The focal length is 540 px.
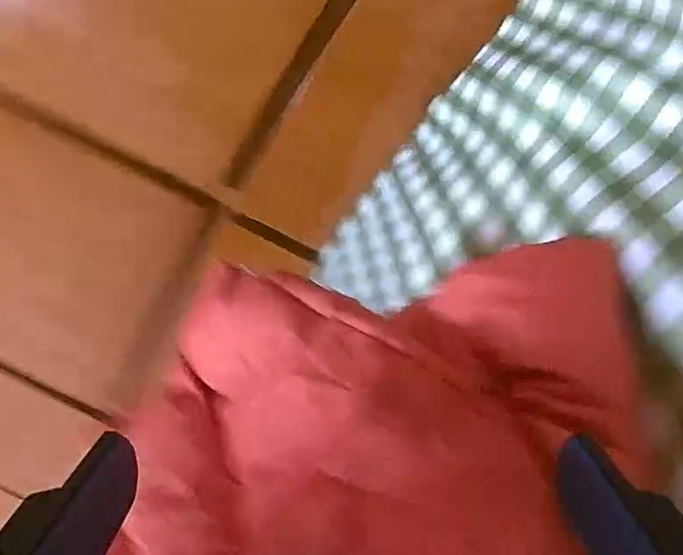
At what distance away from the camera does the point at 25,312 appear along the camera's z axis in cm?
59.3

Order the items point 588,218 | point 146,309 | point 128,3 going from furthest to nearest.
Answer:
point 146,309
point 128,3
point 588,218

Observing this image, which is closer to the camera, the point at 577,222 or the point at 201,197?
the point at 577,222

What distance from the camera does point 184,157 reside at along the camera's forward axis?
506mm

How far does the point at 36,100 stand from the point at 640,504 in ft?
1.844

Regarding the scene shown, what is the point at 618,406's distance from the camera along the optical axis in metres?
0.161

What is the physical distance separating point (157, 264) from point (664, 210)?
1.682ft

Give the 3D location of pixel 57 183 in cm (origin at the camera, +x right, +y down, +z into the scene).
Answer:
(-29.9, -10.1, 50.5)

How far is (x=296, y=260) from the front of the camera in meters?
0.590

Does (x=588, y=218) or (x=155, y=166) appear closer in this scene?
(x=588, y=218)

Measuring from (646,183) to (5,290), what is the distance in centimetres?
66.3

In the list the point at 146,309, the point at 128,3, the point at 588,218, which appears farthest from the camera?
the point at 146,309

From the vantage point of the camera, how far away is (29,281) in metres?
0.569

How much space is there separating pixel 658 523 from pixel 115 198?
551 mm

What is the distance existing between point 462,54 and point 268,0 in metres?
0.180

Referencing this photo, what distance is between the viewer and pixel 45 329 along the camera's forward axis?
609 millimetres

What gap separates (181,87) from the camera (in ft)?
1.503

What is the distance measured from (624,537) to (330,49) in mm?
450

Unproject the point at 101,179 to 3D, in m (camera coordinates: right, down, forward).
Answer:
(-0.248, -0.103, 0.510)

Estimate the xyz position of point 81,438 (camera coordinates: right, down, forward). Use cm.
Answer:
(-39.8, 24.5, 72.8)

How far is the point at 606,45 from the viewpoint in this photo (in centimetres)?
27.3

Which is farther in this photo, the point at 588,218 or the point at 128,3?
the point at 128,3

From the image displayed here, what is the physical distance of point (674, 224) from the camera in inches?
7.16
